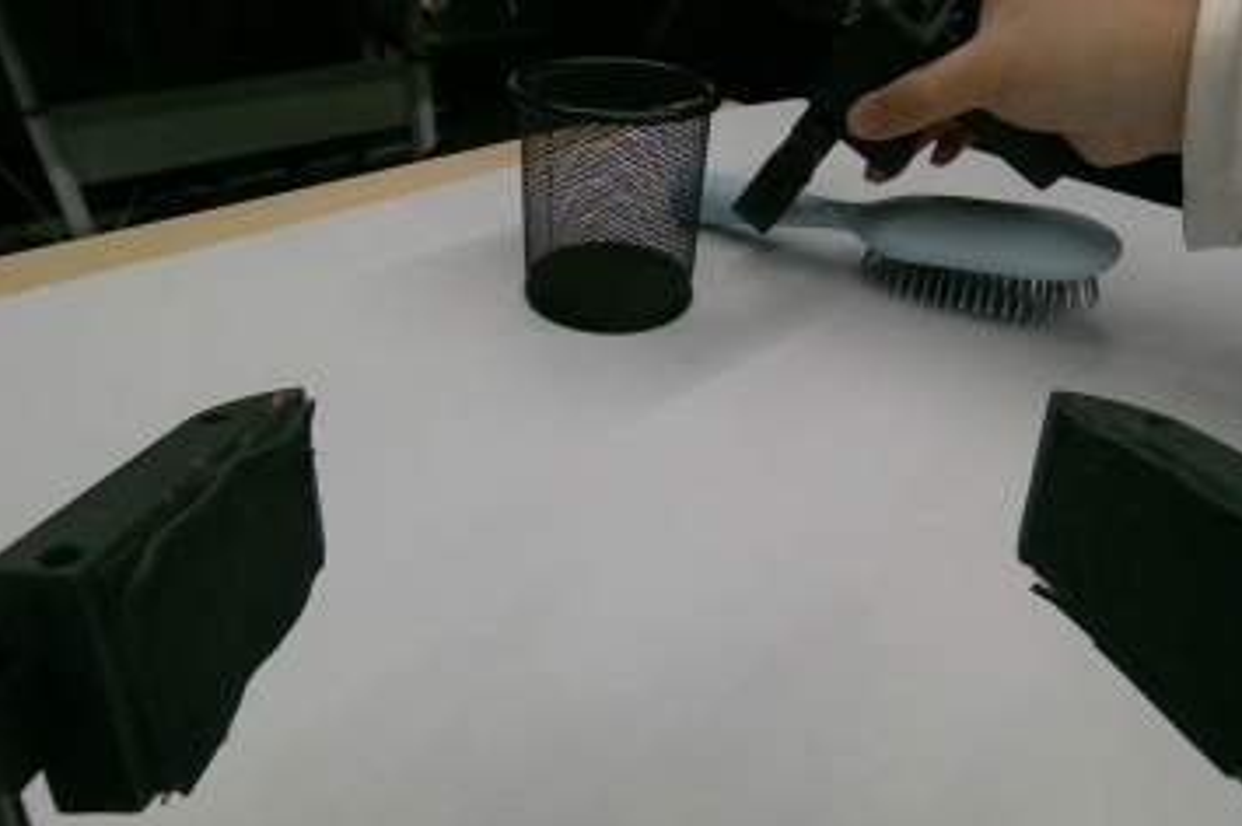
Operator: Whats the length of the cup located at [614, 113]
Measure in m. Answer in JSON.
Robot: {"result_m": 0.13}
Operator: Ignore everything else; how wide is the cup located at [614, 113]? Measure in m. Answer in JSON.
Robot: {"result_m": 0.08}
